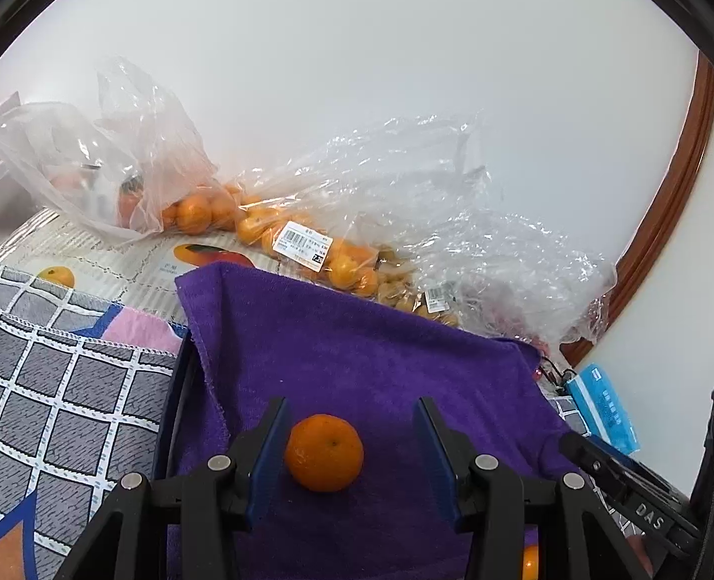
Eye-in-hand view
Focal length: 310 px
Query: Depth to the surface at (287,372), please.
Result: 19.9 cm, roughly.
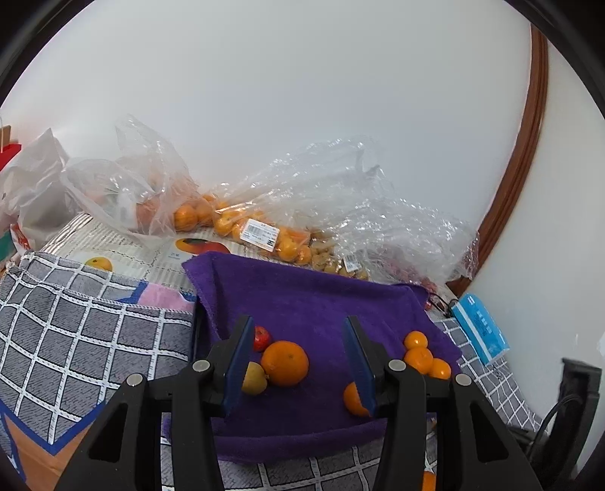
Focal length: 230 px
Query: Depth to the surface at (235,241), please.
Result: 36.2 cm, roughly.
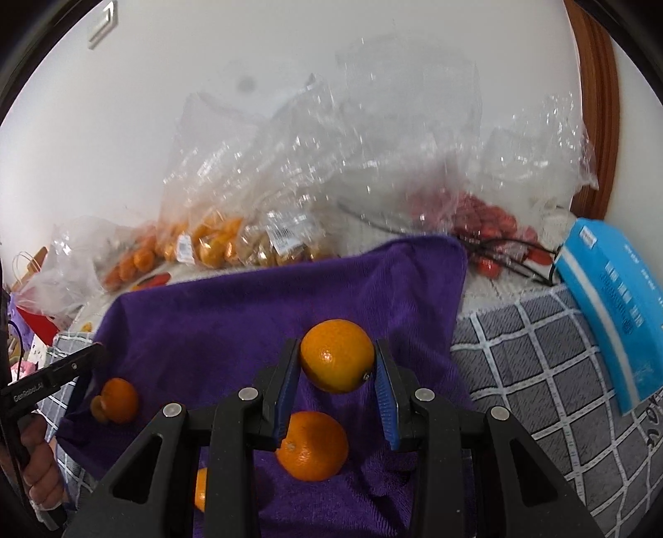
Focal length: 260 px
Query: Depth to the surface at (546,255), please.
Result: 20.1 cm, roughly.
